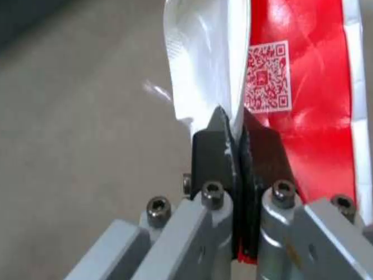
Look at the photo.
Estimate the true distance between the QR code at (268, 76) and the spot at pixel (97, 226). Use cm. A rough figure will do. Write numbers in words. Thirty-six centimetres.
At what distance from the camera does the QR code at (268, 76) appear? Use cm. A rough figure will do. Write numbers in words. Sixteen centimetres.
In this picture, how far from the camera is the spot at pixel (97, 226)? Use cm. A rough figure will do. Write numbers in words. Forty-four centimetres.
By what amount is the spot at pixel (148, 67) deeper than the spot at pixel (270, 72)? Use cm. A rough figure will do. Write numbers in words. Forty-six centimetres.
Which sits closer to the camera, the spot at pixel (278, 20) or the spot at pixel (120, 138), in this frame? The spot at pixel (278, 20).
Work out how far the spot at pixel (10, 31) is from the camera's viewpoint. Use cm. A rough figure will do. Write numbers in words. Sixty-nine centimetres.
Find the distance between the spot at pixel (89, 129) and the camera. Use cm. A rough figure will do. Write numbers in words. Fifty-five centimetres.
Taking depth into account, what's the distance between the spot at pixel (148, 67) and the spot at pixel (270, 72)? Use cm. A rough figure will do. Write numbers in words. Forty-nine centimetres.
